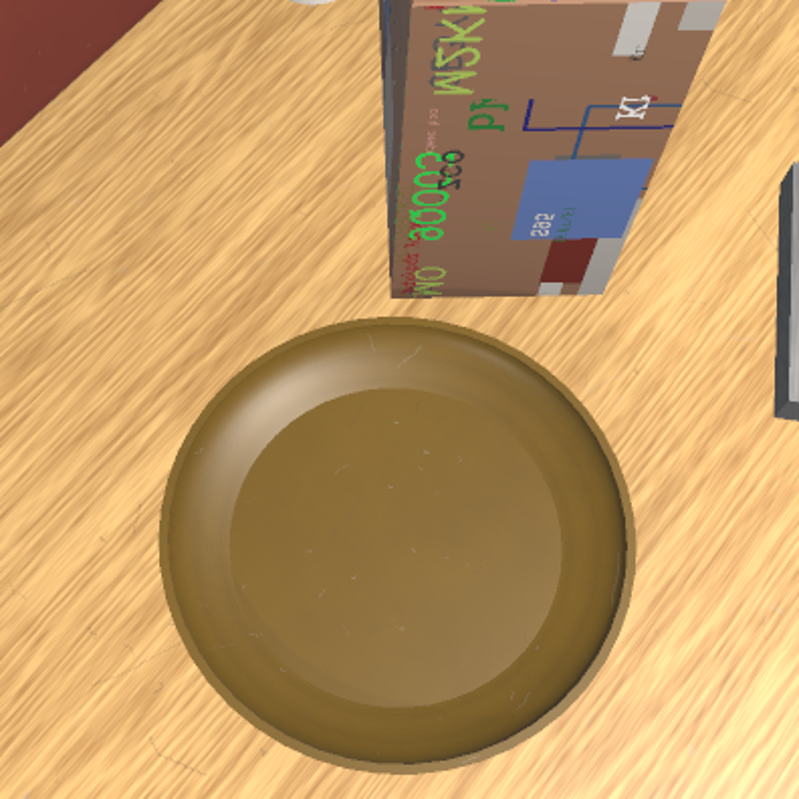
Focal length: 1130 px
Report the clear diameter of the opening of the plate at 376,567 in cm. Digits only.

16.9

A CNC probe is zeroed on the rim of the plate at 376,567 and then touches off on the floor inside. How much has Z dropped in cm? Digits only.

1.5

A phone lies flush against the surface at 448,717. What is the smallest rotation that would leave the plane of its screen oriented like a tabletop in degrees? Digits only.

22

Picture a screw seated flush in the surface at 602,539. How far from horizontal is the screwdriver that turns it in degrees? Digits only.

59

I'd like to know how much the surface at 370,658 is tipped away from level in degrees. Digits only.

0

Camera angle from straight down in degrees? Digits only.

24

